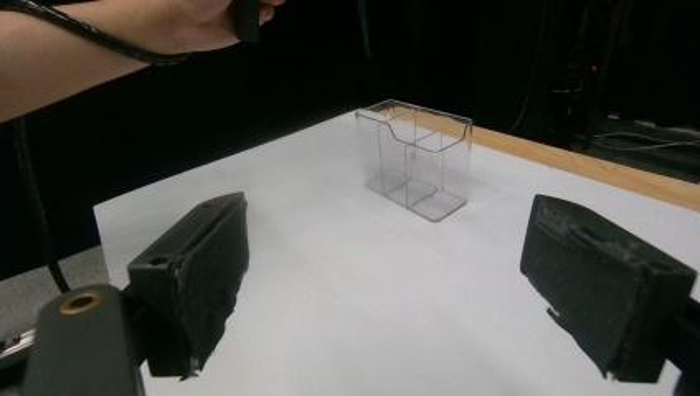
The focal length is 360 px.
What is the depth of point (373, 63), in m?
1.55
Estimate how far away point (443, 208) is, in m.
0.39
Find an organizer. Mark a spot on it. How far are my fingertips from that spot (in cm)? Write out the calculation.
Where the fingertips would meet: at (377, 218), depth ≈ 11.2 cm
Organizer: at (418, 165), depth ≈ 37.4 cm
Forward = object depth - fingertip depth = 37.4 - 11.2 = 26.2 cm
Right of the fingertips ≈ 6.3 cm
Down from the fingertips ≈ -4.0 cm
Distance = √(forward² + right² + down²) = √(26.2² + 6.3² + (-4.0)²) = 27.2 cm
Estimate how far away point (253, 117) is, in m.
1.37
